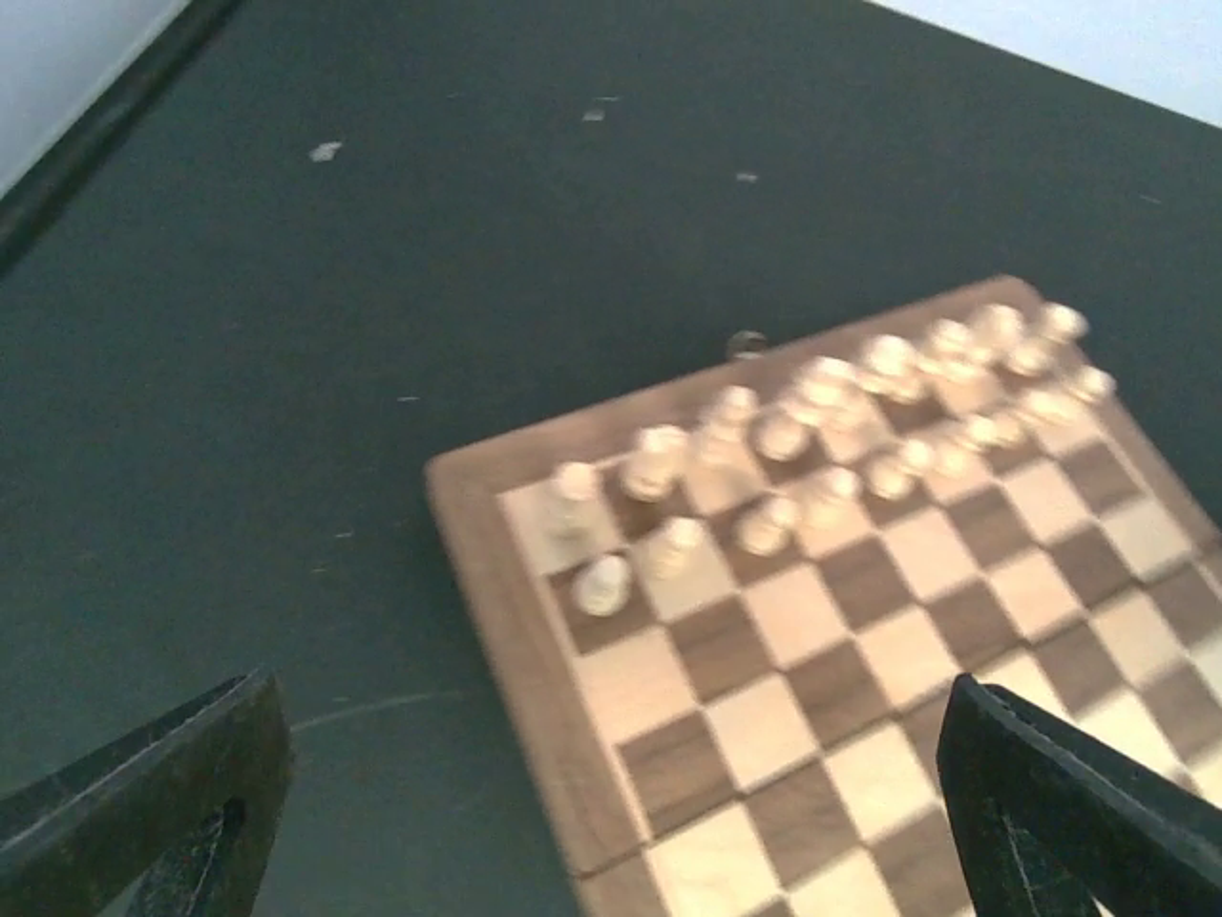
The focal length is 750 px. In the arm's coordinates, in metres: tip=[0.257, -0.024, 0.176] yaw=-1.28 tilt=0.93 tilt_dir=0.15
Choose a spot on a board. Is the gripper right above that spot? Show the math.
Board: at (728, 736)
Spot straight below the gripper: (521, 796)
Error right in the picture ≈ 0.063 m
Error up in the picture ≈ 0.018 m
Picture right, in the arm's axes = (cos(yaw), sin(yaw)) = (cos(-1.28), sin(-1.28)) = (0.287, -0.958)
Picture up, in the arm's axes = (-sin(yaw), cos(yaw)) = (0.958, 0.287)
Move = error right * picture right + error up * picture up = 0.063 * (0.287, -0.958) + 0.018 * (0.958, 0.287) = (0.035, -0.055) m
New position = tip + move = (0.257, -0.024) + (0.035, -0.055) = (0.292, -0.079) m
Length of the move = sqrt(0.035^2 + (-0.055)^2) = 0.065 m
Lined up (within 0.02 m)? 0.065 >= 0.02, so no
